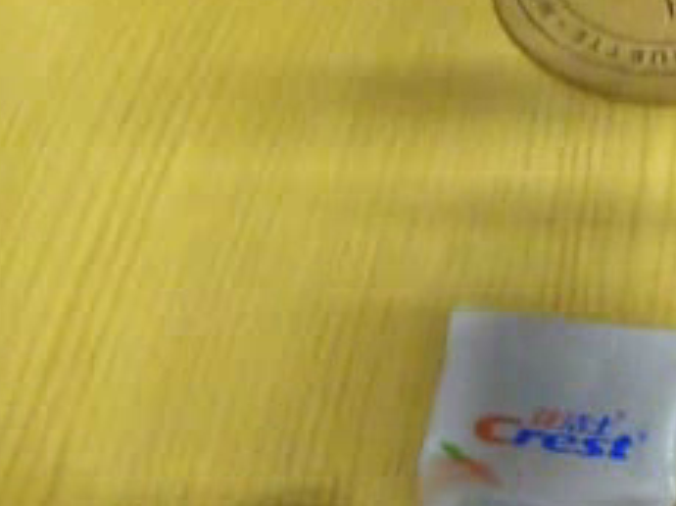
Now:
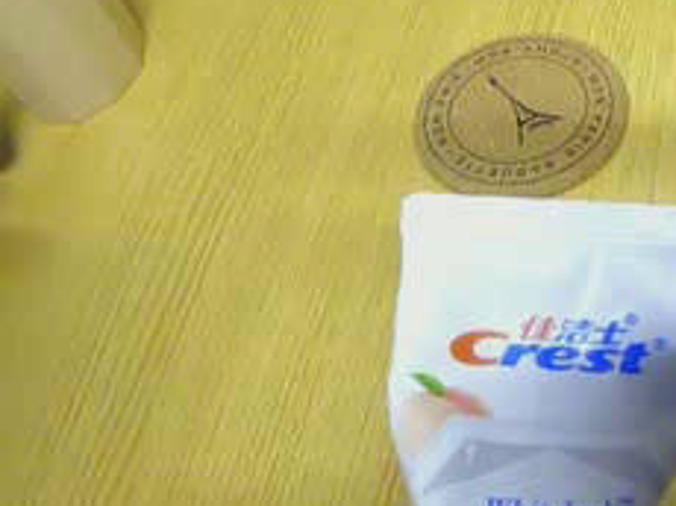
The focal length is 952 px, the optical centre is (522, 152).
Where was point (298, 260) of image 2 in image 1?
[315, 192]
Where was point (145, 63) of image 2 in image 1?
out of view
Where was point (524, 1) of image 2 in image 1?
out of view
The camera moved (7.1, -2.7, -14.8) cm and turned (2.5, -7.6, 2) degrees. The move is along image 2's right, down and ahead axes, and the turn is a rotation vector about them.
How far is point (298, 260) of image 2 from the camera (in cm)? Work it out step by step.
Match in image 1: (315, 192)
Lens distortion: too large to triangulate
Depth by eye ~ 37.1 cm
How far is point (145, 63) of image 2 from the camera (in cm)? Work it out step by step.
Match in image 1: out of view, so can't triangulate
Depth by eye ~ 46.8 cm
